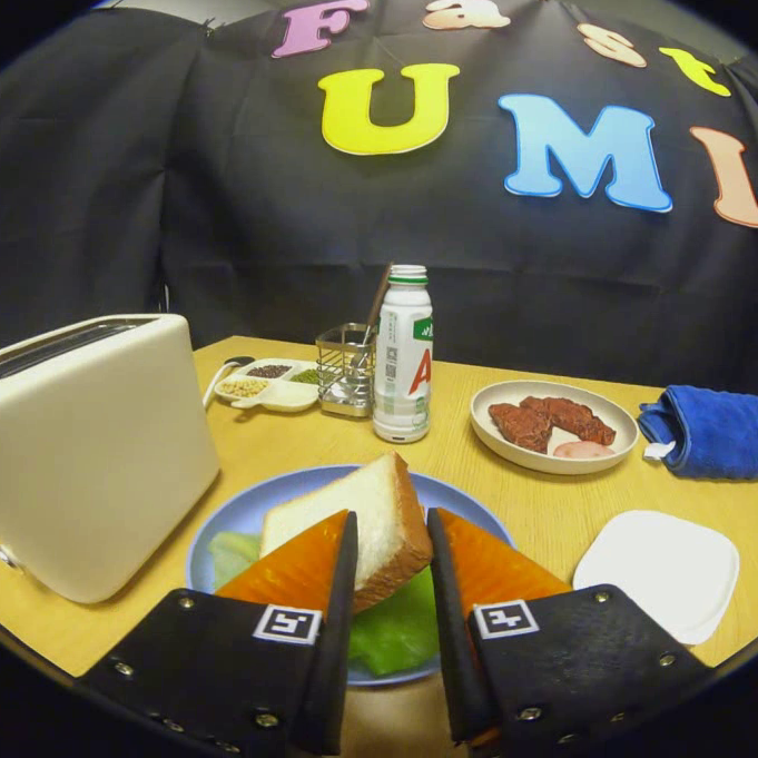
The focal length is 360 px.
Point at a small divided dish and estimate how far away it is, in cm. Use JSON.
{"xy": [271, 383], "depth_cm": 52.5}
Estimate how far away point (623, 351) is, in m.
0.649
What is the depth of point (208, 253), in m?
0.818
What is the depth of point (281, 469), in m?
0.343
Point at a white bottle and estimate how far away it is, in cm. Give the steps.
Location: (404, 357)
Opposite edges: (376, 352), (432, 355)
Size in pixels = sqrt((432 - 376)^2 + (355 - 352)^2) = 56 px
Actual size: about 5.9 cm
Distance = focal length * actual size / size in pixels = 360 * 5.9 / 56 = 37.9 cm
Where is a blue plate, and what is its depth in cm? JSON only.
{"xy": [253, 499], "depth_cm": 23.7}
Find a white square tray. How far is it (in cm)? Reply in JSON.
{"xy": [659, 569], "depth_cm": 17.3}
